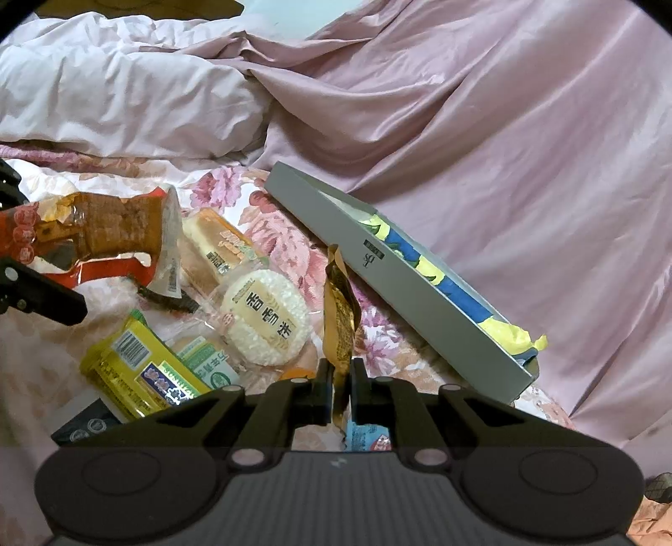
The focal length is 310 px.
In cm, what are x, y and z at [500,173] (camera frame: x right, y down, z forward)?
(30.0, -22.2, 49.8)

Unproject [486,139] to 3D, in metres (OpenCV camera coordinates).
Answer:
(0.289, -0.300, 0.512)

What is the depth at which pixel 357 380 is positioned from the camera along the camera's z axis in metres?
0.110

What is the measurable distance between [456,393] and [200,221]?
26.4cm

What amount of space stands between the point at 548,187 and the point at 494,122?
16.8cm

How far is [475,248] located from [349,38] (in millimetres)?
476

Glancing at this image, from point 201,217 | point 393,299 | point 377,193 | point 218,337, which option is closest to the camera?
point 218,337

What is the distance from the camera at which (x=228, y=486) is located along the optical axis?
0.043m

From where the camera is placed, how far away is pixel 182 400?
6.07 inches

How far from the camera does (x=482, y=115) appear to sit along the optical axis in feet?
1.450

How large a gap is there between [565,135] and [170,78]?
25.96 inches

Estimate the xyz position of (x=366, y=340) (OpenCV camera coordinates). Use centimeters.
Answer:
(2.3, 4.2, 26.3)

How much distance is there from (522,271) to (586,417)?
12.27 inches

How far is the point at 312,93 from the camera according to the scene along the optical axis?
1.337 ft

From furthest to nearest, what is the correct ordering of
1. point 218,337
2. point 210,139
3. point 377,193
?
point 377,193 > point 210,139 > point 218,337

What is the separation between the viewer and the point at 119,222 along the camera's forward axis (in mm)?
127

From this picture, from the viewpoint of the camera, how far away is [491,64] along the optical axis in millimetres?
375

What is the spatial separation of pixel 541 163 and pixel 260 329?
1.786ft

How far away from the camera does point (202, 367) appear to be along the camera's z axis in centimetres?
18.2

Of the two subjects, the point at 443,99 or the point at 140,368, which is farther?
the point at 443,99

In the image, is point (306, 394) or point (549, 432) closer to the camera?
point (549, 432)

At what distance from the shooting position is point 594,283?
1.325 ft

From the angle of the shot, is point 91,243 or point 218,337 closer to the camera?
point 91,243
